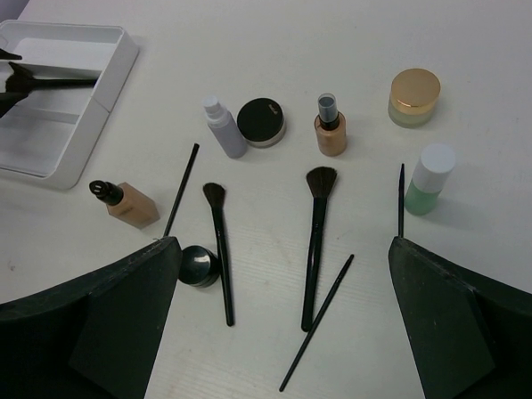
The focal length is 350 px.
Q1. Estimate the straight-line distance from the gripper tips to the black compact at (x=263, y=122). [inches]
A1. Roughly 12.8 in.

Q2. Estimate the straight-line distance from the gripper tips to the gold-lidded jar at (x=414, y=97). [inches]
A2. Roughly 12.8 in.

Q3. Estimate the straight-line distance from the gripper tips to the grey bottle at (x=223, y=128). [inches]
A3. Roughly 11.2 in.

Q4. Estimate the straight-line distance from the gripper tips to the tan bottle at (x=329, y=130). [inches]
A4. Roughly 10.7 in.

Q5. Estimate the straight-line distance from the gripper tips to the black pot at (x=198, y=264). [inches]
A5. Roughly 10.5 in.

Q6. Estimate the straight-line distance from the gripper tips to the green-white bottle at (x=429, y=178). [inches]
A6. Roughly 8.2 in.

